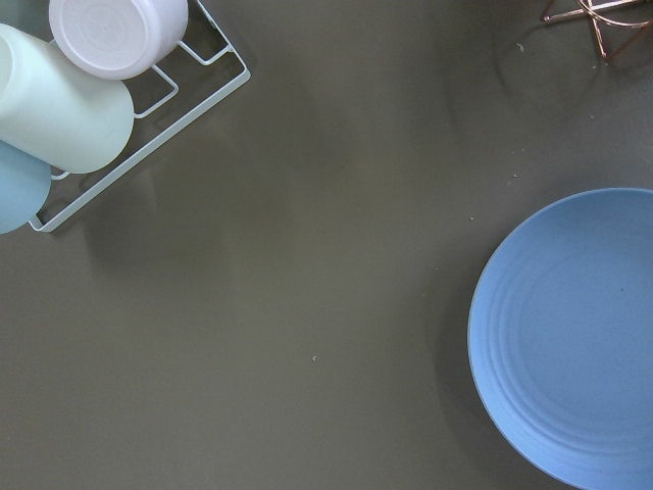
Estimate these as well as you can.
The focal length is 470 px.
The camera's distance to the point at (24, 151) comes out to 290mm.
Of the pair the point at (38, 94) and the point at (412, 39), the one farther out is the point at (412, 39).
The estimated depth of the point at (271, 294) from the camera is 396mm.
